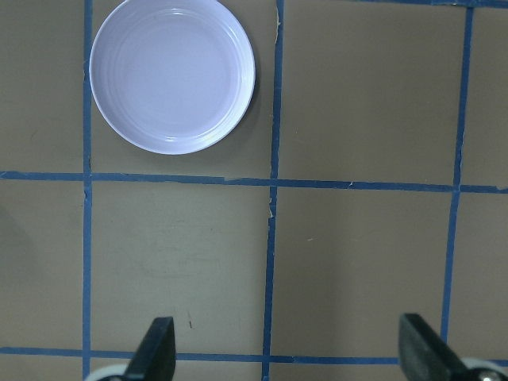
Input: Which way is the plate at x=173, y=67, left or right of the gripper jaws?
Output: left
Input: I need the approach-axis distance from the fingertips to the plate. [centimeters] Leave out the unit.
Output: 33.0
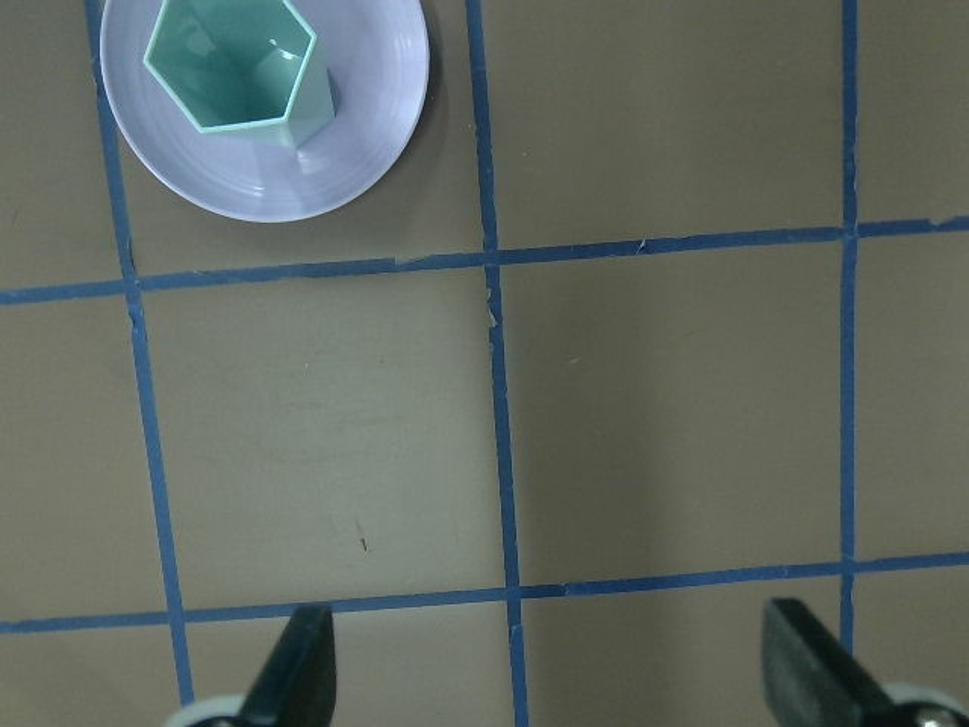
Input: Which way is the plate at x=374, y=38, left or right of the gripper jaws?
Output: left
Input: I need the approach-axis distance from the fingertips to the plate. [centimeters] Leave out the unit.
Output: 31.4
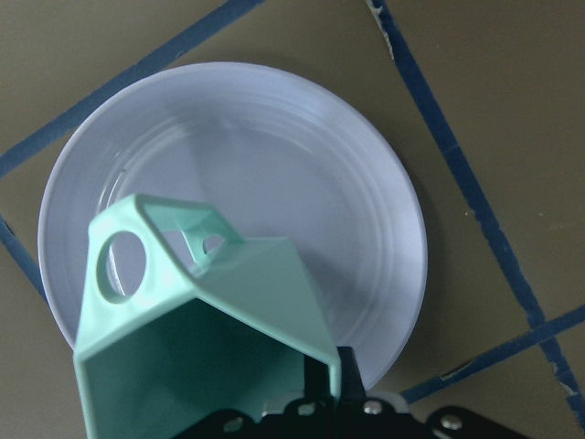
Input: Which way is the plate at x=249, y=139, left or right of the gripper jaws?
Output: left
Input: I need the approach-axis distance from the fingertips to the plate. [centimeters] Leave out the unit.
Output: 7.5
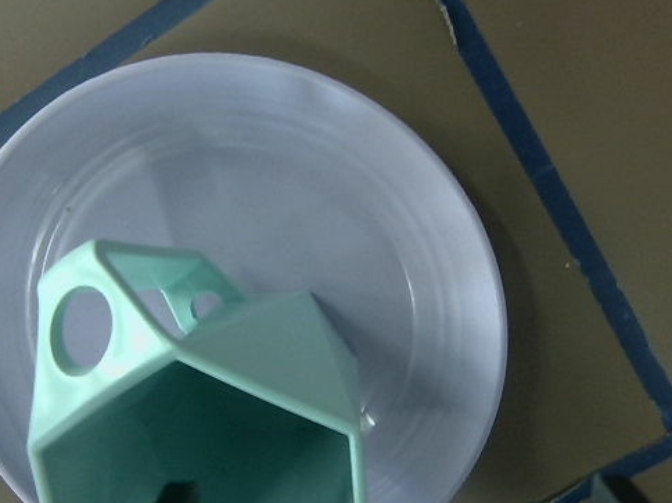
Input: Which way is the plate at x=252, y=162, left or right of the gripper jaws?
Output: left
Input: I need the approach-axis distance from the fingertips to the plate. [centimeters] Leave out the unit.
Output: 8.4
